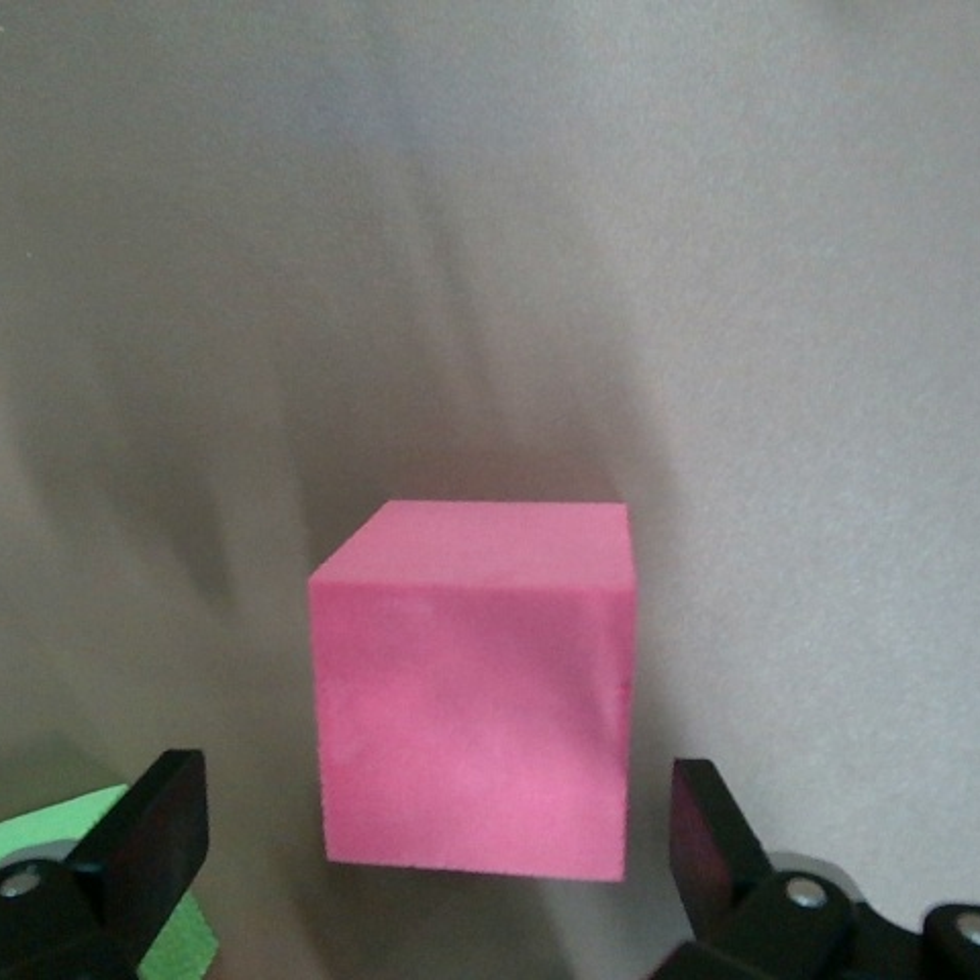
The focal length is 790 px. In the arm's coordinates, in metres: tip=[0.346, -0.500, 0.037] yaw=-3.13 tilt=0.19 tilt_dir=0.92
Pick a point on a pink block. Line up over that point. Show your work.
Pink block: at (472, 623)
Where the gripper would land: (440, 798)
Error right in the picture ≈ 0.010 m
Error up in the picture ≈ 0.044 m
Picture right, in the arm's axes = (cos(yaw), sin(yaw)) = (cos(-3.13), sin(-3.13)) = (-1.000, -0.012)
Picture up, in the arm's axes = (-sin(yaw), cos(yaw)) = (0.012, -1.000)
Move = error right × picture right + error up × picture up = 0.010 × (-1.000, -0.012) + 0.044 × (0.012, -1.000) = (-0.009, -0.044) m
New position = tip + move = (0.346, -0.500) + (-0.009, -0.044) = (0.337, -0.544) m
Length of the move = √((-0.009)² + (-0.044)²) = 0.045 m
Already lined up (within 0.02 m)? 0.045 ≥ 0.02, so no
